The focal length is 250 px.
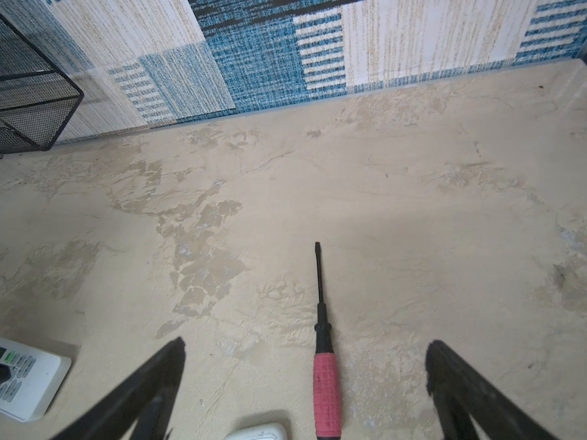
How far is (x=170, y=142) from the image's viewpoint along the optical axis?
46.0cm

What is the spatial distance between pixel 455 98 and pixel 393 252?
0.813 ft

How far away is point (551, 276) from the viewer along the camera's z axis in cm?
21.1

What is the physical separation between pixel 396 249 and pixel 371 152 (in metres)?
0.136

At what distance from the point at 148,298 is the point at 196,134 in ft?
0.898

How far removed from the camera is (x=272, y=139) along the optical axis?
396mm

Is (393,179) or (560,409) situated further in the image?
(393,179)

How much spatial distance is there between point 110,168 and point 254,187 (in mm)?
300

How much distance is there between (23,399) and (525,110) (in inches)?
25.70

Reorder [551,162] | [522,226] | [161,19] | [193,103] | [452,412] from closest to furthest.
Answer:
1. [452,412]
2. [522,226]
3. [551,162]
4. [161,19]
5. [193,103]

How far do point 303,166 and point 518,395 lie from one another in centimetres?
30.3

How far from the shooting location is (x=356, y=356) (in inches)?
8.75

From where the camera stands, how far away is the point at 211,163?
0.403 meters

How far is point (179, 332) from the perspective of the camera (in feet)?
0.907

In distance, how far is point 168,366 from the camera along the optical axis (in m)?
0.087

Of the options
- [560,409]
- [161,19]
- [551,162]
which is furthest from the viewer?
[161,19]

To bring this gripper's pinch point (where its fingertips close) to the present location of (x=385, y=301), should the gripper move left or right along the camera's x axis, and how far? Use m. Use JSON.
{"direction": "right", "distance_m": 0.086}

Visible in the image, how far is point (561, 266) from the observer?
0.213 meters

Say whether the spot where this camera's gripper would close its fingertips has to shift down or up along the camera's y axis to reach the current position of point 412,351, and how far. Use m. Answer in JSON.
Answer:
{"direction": "down", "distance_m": 0.058}

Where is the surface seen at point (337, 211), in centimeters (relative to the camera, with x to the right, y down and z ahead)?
(5.4, -1.0, 30.1)

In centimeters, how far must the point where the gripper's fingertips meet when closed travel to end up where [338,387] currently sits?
13.8

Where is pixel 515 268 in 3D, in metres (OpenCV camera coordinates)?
(0.207, 0.043, 0.221)

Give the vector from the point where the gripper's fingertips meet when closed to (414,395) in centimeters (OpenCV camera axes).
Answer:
(9.5, 8.4, 10.4)

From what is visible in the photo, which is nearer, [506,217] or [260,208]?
[506,217]

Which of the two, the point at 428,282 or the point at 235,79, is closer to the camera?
the point at 428,282

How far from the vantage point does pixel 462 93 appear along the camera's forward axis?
34.3cm

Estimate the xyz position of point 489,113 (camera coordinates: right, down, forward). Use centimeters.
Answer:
(26.1, -13.3, 31.5)
